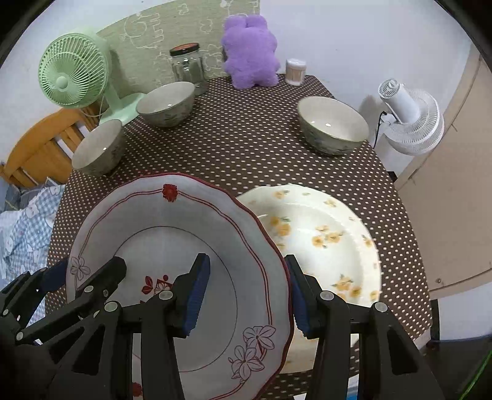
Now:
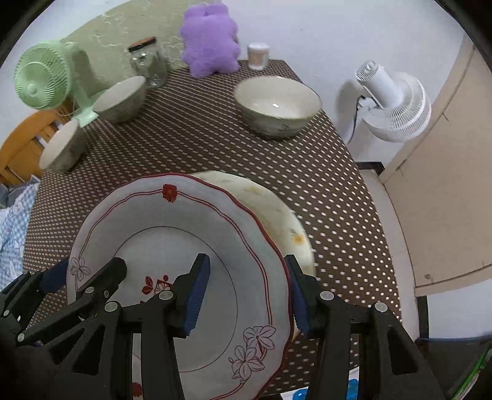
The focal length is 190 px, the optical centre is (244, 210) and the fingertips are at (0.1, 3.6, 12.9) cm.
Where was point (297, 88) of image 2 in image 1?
[348, 112]
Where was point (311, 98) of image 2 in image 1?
[361, 122]
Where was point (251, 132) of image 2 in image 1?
[308, 148]
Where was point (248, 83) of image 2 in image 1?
[305, 103]
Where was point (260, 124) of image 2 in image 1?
[324, 143]
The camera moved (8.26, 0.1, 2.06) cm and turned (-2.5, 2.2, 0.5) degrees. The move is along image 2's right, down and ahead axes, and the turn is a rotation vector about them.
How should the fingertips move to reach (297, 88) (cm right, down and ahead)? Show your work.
Match in image 1: (348, 112)
Lens distortion: too large to triangulate
Estimated depth ≈ 24.6 cm
Right of the camera ≈ 8.4 cm
Down from the camera ≈ -19.2 cm
From the fingertips = (right, down, depth) - fingertips = (8.4, -19.2, 24.6) - (0.1, 3.6, 12.9) = (8.3, -22.8, 11.7) cm
Between the fingers? no
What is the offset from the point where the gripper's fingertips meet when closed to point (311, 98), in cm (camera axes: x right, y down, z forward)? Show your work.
Match in image 1: (361, 122)
Lens distortion: too large to triangulate
Estimated depth ≈ 23.4 cm
Right of the camera ≈ 9.9 cm
Down from the camera ≈ -16.6 cm
From the fingertips = (right, down, depth) - fingertips = (9.9, -16.6, 23.4) - (0.1, 3.6, 12.9) = (9.8, -20.2, 10.5) cm
Between the fingers? no
